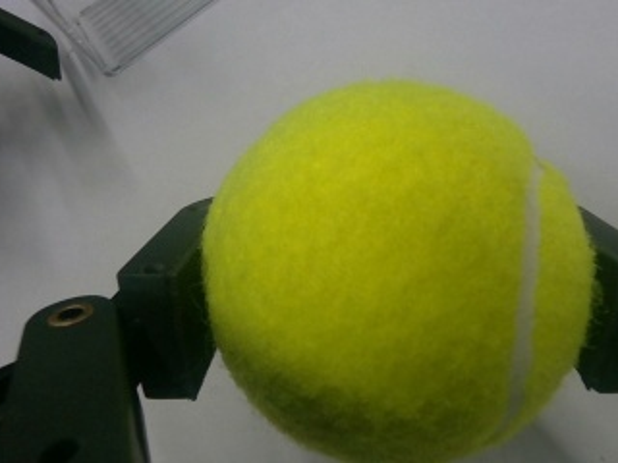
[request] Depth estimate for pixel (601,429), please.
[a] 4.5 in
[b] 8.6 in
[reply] a
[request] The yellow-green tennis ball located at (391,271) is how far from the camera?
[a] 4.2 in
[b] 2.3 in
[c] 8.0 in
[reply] b
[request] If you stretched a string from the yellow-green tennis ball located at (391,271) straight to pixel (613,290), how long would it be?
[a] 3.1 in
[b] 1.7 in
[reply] b
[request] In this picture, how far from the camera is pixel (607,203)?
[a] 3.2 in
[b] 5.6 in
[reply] b
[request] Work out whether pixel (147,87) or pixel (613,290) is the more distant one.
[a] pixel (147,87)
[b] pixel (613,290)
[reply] a
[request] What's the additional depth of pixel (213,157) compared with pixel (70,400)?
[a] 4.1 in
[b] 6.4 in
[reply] b
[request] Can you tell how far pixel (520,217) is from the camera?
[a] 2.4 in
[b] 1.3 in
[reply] a
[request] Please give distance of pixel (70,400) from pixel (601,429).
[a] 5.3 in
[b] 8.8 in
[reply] a
